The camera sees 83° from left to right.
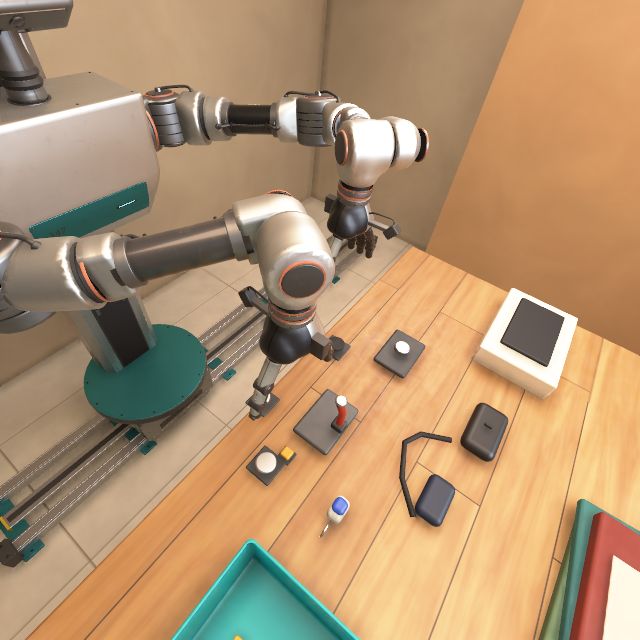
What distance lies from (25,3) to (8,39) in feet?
0.270

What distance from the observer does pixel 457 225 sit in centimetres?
187.4

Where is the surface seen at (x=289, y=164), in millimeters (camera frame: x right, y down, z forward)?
(-202, -1028, 2366)

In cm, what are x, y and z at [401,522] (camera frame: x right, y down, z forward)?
(15.3, 38.0, 67.2)

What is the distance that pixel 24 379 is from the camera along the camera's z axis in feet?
5.110

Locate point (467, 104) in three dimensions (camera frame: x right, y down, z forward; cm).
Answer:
(74.7, -109.2, 181.3)

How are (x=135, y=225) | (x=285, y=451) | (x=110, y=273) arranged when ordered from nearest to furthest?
(x=110, y=273)
(x=285, y=451)
(x=135, y=225)

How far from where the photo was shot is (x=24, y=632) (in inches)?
40.99

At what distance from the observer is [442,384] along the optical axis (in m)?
0.885

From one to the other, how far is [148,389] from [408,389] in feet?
3.138

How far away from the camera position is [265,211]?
392mm

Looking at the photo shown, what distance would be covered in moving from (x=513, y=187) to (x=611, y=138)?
363 millimetres

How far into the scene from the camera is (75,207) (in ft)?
2.425

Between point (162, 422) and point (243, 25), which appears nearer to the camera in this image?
point (162, 422)

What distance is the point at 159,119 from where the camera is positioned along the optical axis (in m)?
0.822

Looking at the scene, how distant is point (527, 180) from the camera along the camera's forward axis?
1566 millimetres

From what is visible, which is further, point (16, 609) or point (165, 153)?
point (165, 153)

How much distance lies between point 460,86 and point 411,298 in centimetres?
137.7

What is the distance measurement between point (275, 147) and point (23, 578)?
2.233 metres

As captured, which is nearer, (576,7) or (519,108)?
(576,7)

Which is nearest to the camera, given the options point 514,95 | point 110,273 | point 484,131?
point 110,273

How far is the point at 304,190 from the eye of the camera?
8.750ft

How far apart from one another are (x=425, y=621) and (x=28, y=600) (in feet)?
4.027
